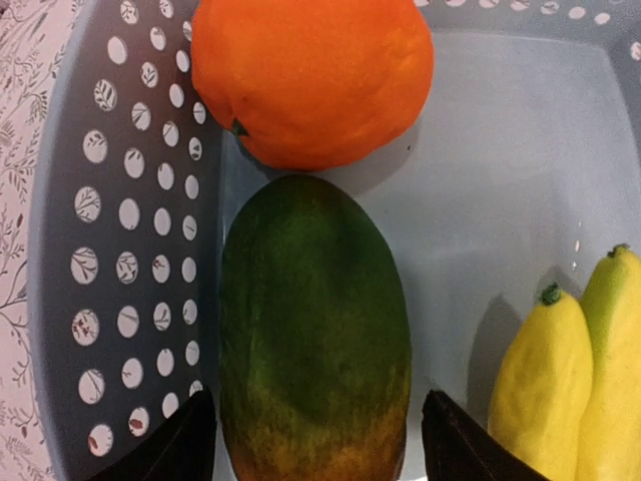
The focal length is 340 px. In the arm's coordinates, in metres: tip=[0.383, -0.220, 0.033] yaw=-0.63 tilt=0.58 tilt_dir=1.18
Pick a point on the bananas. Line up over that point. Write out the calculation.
Bananas: at (571, 381)
Going straight down, the gripper lands at: (318, 409)
Gap right in the image ≈ 0.070 m
Gap up in the image ≈ 0.010 m
Image right, in the arm's axes = (cos(yaw), sin(yaw)) = (cos(-0.63), sin(-0.63)) = (0.808, -0.589)
Image up, in the arm's axes = (-sin(yaw), cos(yaw)) = (0.589, 0.808)
Move = gap right · image right + gap up · image up = 0.070 · (0.808, -0.589) + 0.010 · (0.589, 0.808) = (0.062, -0.033) m
Target = tip + move = (0.383, -0.220) + (0.062, -0.033) = (0.445, -0.253) m
Length of the move = √(0.062² + (-0.033)²) = 0.070 m
Lined up already (within 0.02 m)? 0.070 ≥ 0.02, so no
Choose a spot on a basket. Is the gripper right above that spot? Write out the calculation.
Basket: at (130, 251)
Going straight down, the gripper lands at: (318, 409)
Gap right in the image ≈ -0.049 m
Gap up in the image ≈ 0.047 m
Image right, in the arm's axes = (cos(yaw), sin(yaw)) = (cos(-0.63), sin(-0.63)) = (0.808, -0.589)
Image up, in the arm's axes = (-sin(yaw), cos(yaw)) = (0.589, 0.808)
Move = gap right · image right + gap up · image up = -0.049 · (0.808, -0.589) + 0.047 · (0.589, 0.808) = (-0.012, 0.067) m
Target = tip + move = (0.383, -0.220) + (-0.012, 0.067) = (0.371, -0.153) m
Length of the move = √((-0.012)² + 0.067²) = 0.068 m
Lined up (within 0.02 m)? 0.068 ≥ 0.02, so no
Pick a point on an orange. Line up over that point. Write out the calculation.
Orange: at (310, 75)
Going straight down, the gripper lands at: (318, 409)
Gap right in the image ≈ 0.004 m
Gap up in the image ≈ 0.087 m
Image right, in the arm's axes = (cos(yaw), sin(yaw)) = (cos(-0.63), sin(-0.63)) = (0.808, -0.589)
Image up, in the arm's axes = (-sin(yaw), cos(yaw)) = (0.589, 0.808)
Move = gap right · image right + gap up · image up = 0.004 · (0.808, -0.589) + 0.087 · (0.589, 0.808) = (0.054, 0.068) m
Target = tip + move = (0.383, -0.220) + (0.054, 0.068) = (0.437, -0.152) m
Length of the move = √(0.054² + 0.068²) = 0.087 m
Lined up already (within 0.02 m)? 0.087 ≥ 0.02, so no
